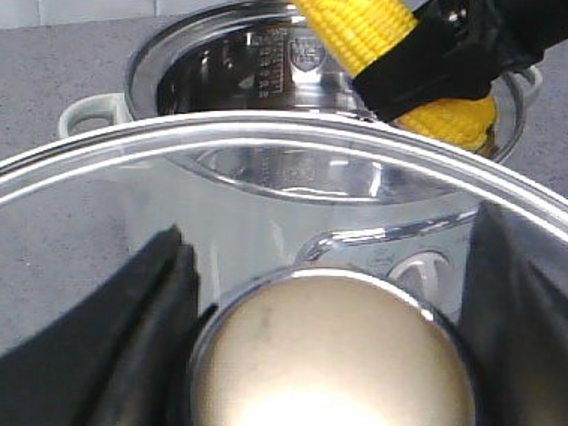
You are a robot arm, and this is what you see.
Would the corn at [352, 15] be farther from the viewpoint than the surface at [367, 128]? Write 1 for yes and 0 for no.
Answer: 1
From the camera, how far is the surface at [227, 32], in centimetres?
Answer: 50.1 centimetres
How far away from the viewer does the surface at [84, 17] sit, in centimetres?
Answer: 76.7 centimetres
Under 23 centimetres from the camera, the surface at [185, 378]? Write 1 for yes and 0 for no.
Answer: 1
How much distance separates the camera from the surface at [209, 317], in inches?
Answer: 4.0 inches
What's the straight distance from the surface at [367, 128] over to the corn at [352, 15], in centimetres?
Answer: 19.9 centimetres
